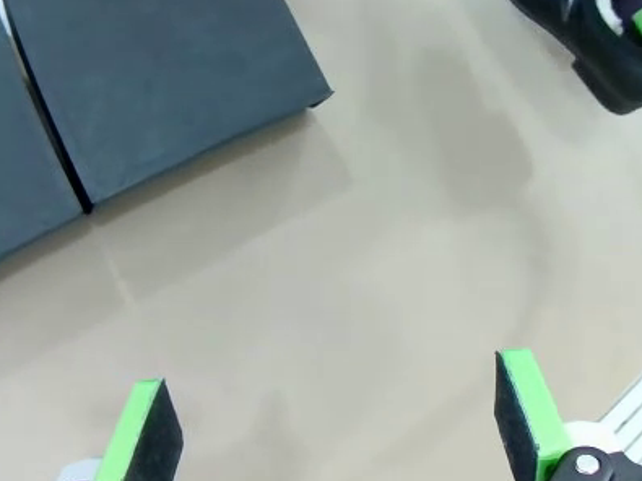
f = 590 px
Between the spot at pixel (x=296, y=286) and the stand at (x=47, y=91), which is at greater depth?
The spot at pixel (x=296, y=286).
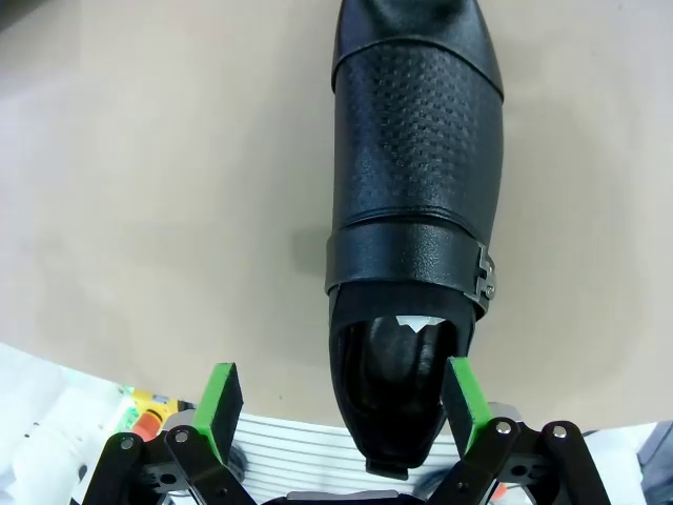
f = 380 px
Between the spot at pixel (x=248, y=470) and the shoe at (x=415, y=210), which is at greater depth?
The spot at pixel (x=248, y=470).
